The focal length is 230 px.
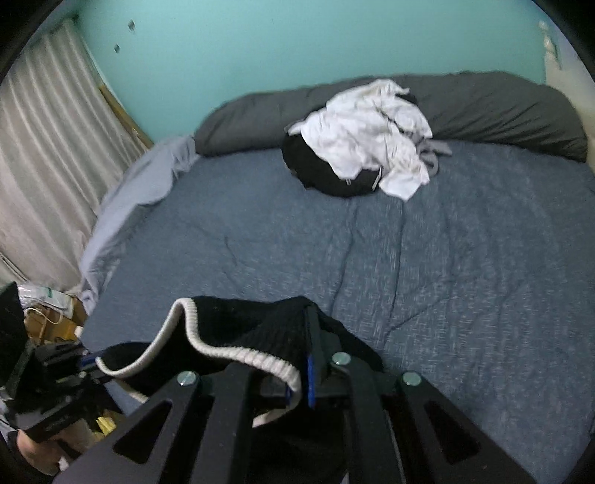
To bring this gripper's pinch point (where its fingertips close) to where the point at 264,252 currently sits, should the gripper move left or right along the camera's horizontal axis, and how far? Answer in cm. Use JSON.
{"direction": "left", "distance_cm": 7.7}

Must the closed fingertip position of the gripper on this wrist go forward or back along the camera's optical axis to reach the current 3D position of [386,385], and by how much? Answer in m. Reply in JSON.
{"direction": "back", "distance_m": 0.063}

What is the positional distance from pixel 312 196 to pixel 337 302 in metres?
0.325

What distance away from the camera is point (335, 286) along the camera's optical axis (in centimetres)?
43.4

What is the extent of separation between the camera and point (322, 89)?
0.750 m

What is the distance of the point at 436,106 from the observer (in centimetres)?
52.1

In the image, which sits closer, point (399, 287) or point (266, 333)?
point (266, 333)

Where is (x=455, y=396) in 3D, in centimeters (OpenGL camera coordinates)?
(25.2, -22.4, -24.2)

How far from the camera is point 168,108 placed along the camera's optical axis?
1.145m

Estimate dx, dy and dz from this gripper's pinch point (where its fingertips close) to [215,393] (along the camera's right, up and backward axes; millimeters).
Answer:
(-28, -9, 67)

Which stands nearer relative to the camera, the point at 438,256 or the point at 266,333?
the point at 266,333

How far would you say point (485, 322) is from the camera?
279 millimetres

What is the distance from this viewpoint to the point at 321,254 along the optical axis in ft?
1.614

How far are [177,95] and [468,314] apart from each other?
67.67 inches

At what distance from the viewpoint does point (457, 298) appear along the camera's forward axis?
0.328m

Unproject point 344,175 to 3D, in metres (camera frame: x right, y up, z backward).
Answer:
(0.129, 0.208, -0.569)

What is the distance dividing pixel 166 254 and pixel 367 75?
1.119 meters

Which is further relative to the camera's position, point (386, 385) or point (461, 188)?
point (461, 188)

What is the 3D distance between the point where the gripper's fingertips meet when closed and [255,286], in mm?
385

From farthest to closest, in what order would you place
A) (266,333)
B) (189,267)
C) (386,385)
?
(189,267) > (266,333) > (386,385)

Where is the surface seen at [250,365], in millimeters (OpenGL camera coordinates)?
(-17, -41, -77)

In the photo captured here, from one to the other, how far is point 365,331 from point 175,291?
1.694ft

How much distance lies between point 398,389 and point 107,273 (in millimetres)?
1189

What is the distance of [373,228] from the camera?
0.490 metres

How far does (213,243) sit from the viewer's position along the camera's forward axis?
2.127ft

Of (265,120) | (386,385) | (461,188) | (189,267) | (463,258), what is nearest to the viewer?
(386,385)

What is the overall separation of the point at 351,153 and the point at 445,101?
1.336 ft
